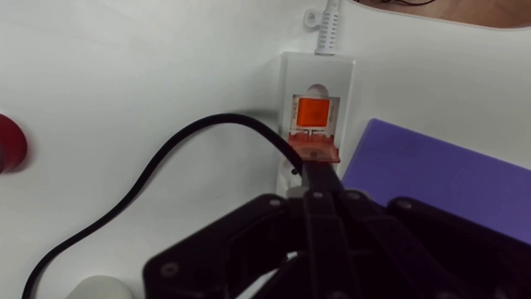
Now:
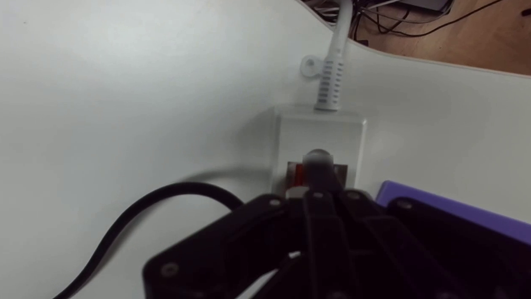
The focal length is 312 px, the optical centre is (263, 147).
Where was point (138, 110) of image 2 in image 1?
[169, 57]
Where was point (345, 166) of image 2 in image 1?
[338, 99]
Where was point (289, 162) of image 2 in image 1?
[294, 95]
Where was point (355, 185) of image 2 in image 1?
[345, 117]
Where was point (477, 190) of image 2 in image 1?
[449, 126]
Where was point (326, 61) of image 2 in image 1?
[324, 14]
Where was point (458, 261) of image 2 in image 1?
on the gripper
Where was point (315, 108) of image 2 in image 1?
[315, 53]
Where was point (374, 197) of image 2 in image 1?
[363, 132]
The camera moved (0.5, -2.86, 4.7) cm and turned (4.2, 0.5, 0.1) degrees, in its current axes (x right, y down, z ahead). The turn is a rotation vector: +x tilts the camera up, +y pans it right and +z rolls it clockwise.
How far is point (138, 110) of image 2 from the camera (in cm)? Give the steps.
Same point in image 1: (169, 57)
Lens distortion: small
Without the rotation = (169, 57) rotated by (-4.2, -0.5, -0.1) degrees = (168, 81)
Parallax in x = 168 − 138 = 30 px
Pixels from centre = 168 − 263 = -95 px
Depth = (focal length × move right − pixels from centre × move ahead) / parallax = (312 × 0.5 − (-95) × 4.7) / 30 = (156 − (-446.5)) / 30 = 602.5 / 30 = 20.1 cm
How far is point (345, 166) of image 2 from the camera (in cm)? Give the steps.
Same point in image 1: (338, 99)
Lens distortion: small
Without the rotation = (338, 99) rotated by (-4.2, -0.5, -0.1) degrees = (334, 122)
Parallax in y = 122 − 166 = -44 px
Pixels from centre = 122 − 147 = -25 px
Depth = (focal length × move down − pixels from centre × move ahead) / parallax = (312 × (-2.86) − (-25) × 4.7) / (-44) = (-892.32 − (-117.5)) / (-44) = -774.82 / (-44) = 17.6 cm
